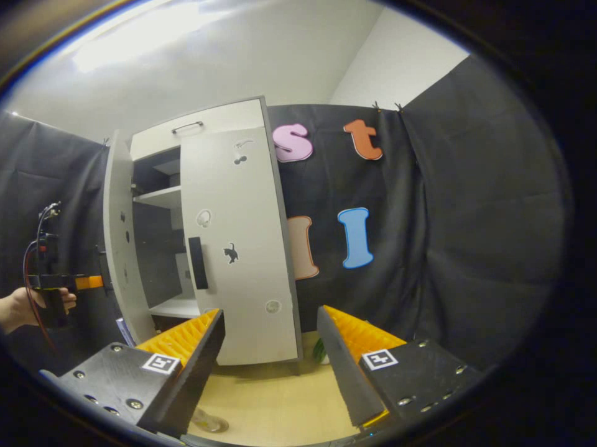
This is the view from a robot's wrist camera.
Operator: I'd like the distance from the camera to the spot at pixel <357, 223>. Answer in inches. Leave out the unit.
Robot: 36.1
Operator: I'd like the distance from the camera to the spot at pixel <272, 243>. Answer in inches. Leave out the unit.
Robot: 18.2
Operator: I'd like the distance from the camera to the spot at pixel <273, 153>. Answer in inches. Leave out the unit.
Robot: 19.6
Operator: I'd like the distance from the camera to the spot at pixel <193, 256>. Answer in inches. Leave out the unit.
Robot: 15.8
